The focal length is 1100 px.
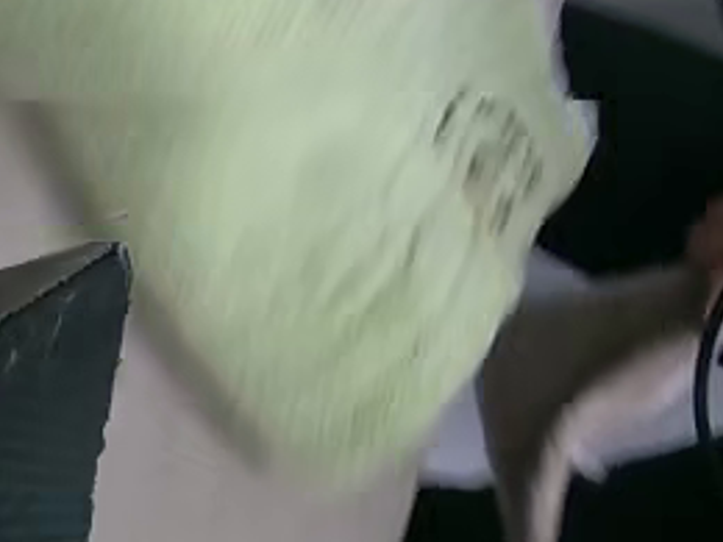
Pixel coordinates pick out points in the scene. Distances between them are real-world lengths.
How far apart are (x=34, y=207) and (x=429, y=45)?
0.289ft

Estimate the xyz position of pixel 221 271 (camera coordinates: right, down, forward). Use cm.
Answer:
(-2.4, 0.0, 18.8)

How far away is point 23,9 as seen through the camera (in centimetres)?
15.7

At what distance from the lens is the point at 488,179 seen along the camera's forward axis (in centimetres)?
23.8

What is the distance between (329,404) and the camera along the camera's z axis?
21.2 cm

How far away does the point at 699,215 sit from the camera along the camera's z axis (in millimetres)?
822

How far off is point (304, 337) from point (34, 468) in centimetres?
12.4

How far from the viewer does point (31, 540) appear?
0.263ft

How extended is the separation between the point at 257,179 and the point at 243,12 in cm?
2.9

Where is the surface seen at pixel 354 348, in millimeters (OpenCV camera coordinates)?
(-1, 15, 210)

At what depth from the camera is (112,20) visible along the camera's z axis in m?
0.16

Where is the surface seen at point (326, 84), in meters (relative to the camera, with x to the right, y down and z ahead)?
(-0.006, -0.033, 0.190)

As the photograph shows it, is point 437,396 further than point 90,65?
Yes

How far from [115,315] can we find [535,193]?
0.559 ft

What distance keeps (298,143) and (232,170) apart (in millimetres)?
14

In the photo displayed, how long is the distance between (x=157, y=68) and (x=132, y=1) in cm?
1.1

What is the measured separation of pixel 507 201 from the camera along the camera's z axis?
0.804ft

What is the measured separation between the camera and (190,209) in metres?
0.18

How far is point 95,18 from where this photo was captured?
0.526 feet
